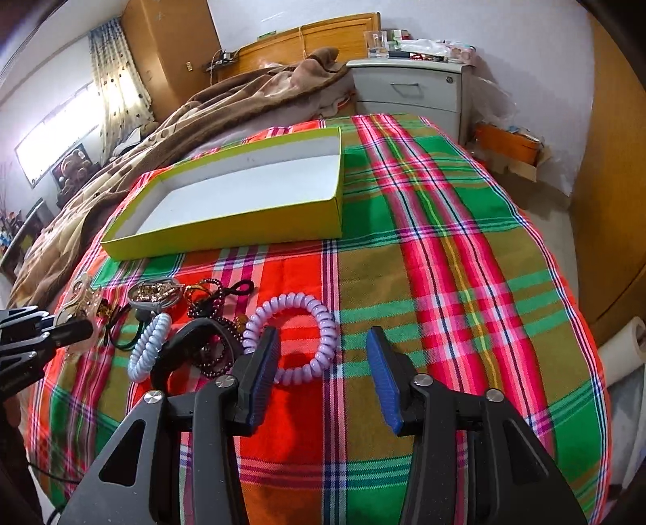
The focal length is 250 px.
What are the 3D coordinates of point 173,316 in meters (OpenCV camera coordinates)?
(-0.110, 0.034, 0.161)

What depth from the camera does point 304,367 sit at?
0.12m

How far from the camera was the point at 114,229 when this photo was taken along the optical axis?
228 mm

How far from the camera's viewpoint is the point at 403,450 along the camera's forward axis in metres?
0.09

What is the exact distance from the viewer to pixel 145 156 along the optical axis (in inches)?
19.24

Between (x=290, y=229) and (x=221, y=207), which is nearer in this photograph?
(x=290, y=229)

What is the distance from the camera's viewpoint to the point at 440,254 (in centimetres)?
15.1

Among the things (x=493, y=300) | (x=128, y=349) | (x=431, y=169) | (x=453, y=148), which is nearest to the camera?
(x=493, y=300)

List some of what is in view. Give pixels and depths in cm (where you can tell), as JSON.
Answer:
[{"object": "grey nightstand", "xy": [412, 91], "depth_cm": 61.8}, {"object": "lilac coil hair tie", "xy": [291, 337]}, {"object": "plaid cloth", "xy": [444, 242], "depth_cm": 15.5}]

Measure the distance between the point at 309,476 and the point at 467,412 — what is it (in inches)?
2.96

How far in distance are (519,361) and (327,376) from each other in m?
0.11

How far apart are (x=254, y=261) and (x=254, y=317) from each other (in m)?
0.06

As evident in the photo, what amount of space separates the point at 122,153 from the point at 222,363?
252.5 cm

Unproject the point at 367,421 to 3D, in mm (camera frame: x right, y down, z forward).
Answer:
(22, 70, 100)

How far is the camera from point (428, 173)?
0.21 metres

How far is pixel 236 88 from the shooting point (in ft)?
3.43

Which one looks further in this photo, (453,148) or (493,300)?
(453,148)

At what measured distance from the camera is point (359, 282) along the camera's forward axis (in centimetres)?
15.0
